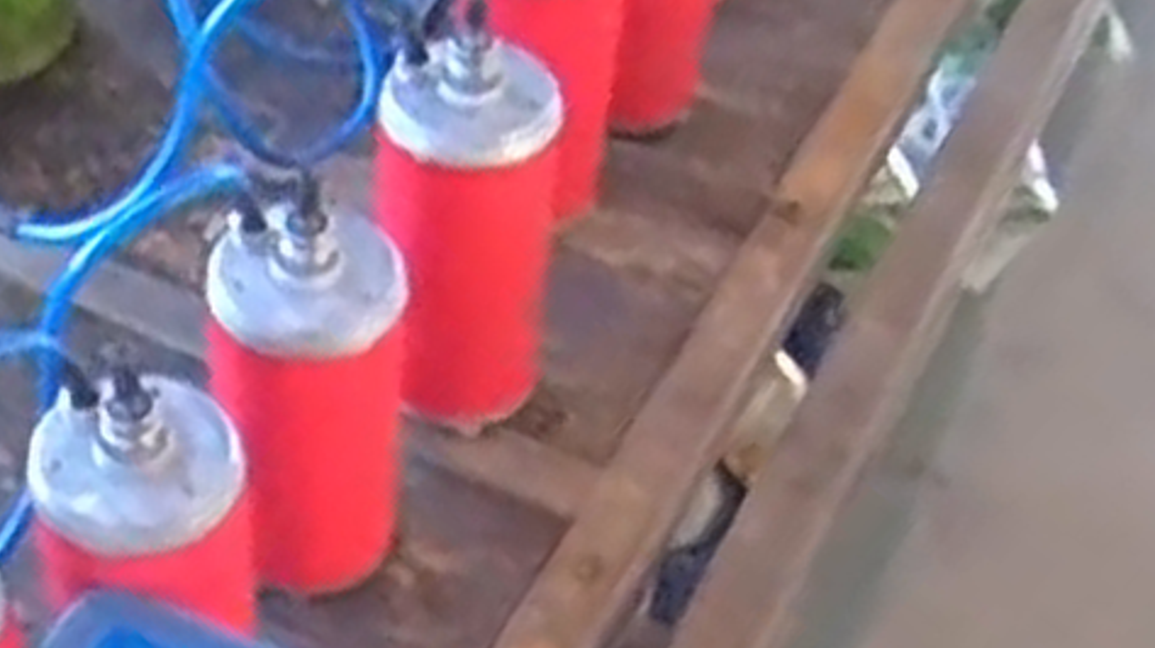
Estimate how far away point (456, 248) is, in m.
0.763
